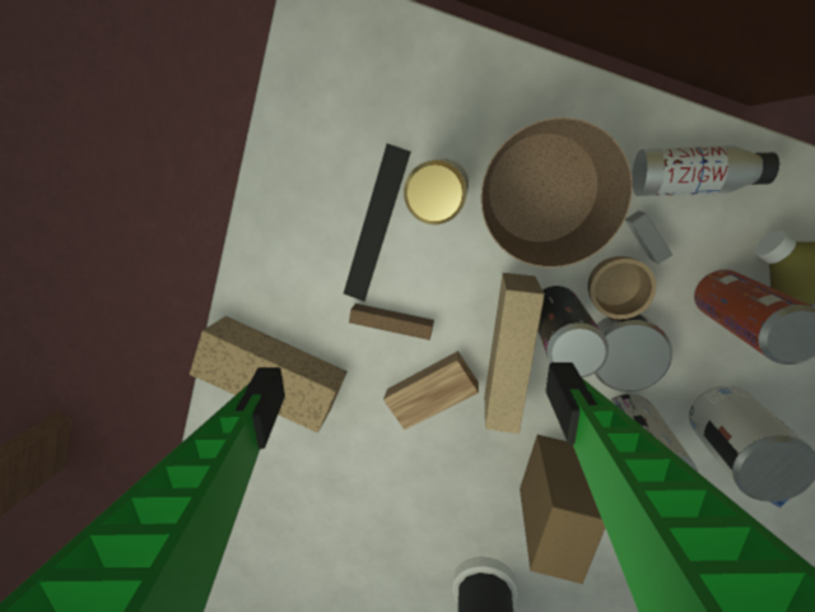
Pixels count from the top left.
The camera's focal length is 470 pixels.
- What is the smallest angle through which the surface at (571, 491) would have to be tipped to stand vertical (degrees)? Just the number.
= 0
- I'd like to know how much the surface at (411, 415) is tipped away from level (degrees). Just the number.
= 0
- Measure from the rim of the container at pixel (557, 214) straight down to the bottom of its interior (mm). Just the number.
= 84
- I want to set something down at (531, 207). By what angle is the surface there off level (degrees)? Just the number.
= 0
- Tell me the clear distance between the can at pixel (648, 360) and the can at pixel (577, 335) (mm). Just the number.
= 22
